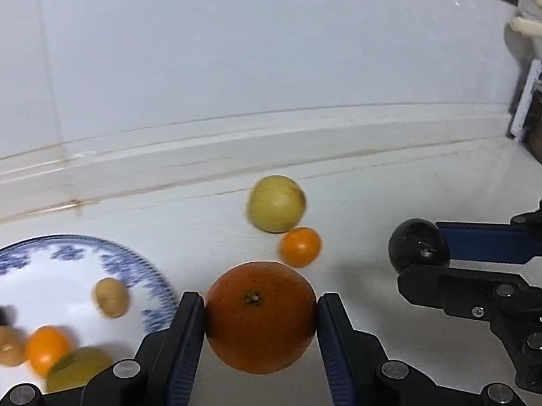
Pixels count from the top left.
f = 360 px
### If this image were projected onto a thin screen and watched from in front of the screen, would the smaller orange @ (x=301, y=245) appear to the left or right of the dark fruit @ (x=416, y=242)?
Left.

### Advising a photographer using on-camera flash on two matching objects: which risks being overexposed, the smaller orange @ (x=301, y=245) or the dark fruit @ (x=416, y=242)?
The dark fruit.

### If a curtain were drawn across the photo starting from the left edge, would the blue-and-white patterned plate @ (x=44, y=279) be hidden before the centre is?
Yes.

### In photo terms, if a rope tied to the dark fruit @ (x=416, y=242) is pulled rightwards, does the dark fruit @ (x=416, y=242) move toward the centre or away from the centre?
Away from the centre.

### With equal real widths, which would appear wider in the image: the dark fruit @ (x=416, y=242) or the smaller orange @ (x=301, y=245)?
The dark fruit.

